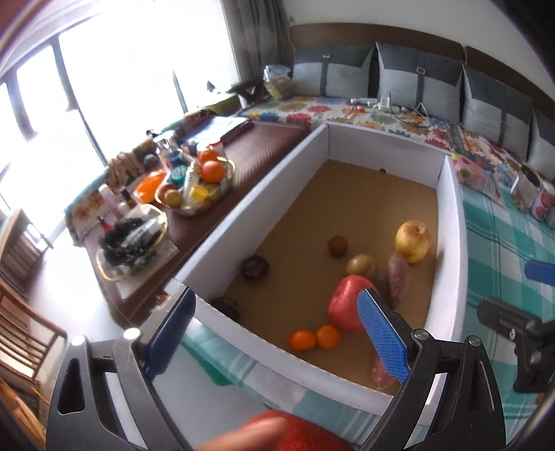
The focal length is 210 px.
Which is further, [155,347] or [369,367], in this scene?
[369,367]

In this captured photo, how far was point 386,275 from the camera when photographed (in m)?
0.261

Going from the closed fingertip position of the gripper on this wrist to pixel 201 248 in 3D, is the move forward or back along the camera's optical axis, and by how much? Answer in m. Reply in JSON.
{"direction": "forward", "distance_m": 0.117}

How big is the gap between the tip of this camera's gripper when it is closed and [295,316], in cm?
16.3

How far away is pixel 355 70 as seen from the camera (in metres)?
0.993

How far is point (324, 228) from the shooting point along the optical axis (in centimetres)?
36.3

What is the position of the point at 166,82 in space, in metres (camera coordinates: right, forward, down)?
(-1.572, 2.272, -2.128)

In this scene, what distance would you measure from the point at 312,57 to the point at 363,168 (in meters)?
1.183

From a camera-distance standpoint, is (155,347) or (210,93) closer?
(155,347)

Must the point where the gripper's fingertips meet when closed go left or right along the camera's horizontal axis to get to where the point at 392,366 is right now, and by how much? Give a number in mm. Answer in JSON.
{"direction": "right", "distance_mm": 48}

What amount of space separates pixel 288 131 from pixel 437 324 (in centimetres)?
87.3

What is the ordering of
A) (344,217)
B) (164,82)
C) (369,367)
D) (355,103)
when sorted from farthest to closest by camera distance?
(164,82) > (355,103) > (344,217) > (369,367)

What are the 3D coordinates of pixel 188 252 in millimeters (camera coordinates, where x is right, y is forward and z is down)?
(-214, 499, 56)

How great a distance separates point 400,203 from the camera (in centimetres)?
37.5

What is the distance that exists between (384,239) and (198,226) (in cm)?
43.8

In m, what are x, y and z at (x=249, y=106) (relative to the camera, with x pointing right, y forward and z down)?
(-0.165, 1.229, -0.804)

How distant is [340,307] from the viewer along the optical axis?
8.49 inches

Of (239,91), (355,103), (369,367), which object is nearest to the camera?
(369,367)

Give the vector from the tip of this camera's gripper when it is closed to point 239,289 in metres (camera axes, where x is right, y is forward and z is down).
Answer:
(-0.052, 0.176, 0.054)

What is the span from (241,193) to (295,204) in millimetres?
249

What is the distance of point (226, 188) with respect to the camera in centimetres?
58.1

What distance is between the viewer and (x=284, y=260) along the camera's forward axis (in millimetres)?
331

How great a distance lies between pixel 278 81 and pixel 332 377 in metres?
1.464

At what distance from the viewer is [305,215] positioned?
0.388 metres

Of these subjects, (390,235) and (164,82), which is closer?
(390,235)

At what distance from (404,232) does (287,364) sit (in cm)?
24.4

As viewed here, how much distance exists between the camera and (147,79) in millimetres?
2040
